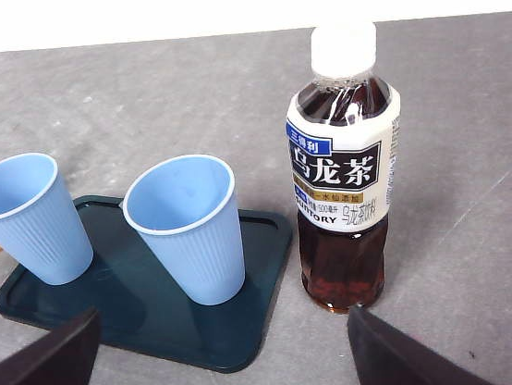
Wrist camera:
In reality, the bottle at (342, 119) is 55 millimetres wide.
When the bottle at (342, 119) and the dark tray at (149, 318) are compared by distance to the camera, the closer is the bottle.
